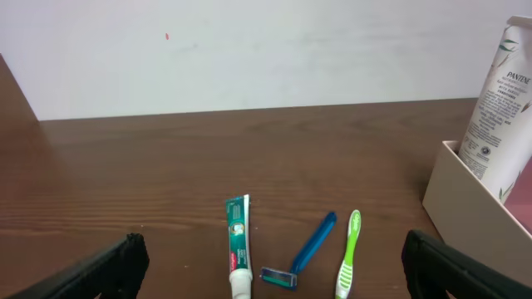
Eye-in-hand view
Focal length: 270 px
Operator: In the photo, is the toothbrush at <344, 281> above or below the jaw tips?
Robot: below
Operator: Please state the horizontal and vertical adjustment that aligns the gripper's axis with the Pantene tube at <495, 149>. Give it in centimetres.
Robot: 19.7 centimetres right, then 2.8 centimetres down
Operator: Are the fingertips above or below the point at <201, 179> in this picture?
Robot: below
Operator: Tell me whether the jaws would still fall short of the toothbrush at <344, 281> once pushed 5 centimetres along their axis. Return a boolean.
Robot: true
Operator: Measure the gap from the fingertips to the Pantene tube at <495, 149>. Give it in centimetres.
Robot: around 24.2 centimetres
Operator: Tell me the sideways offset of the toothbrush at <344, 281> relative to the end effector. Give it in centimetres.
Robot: 7.2 centimetres right
